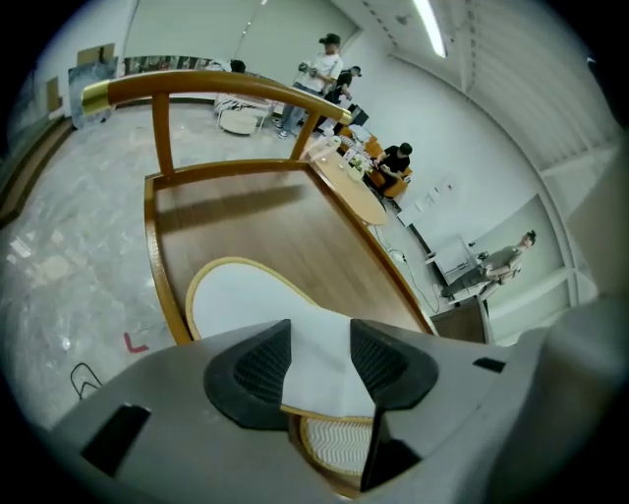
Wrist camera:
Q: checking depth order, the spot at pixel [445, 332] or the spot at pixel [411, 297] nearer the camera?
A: The spot at pixel [411, 297]
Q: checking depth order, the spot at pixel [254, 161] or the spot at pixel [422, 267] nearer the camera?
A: The spot at pixel [254, 161]
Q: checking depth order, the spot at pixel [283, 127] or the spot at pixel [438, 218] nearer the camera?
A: The spot at pixel [283, 127]
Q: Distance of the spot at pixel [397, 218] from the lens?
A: 2.56m
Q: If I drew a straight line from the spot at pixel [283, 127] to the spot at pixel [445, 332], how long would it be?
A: 2.87m
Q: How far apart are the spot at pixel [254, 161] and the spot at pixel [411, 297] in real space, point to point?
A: 0.36m
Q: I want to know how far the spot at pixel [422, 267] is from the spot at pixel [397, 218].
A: 1.01m
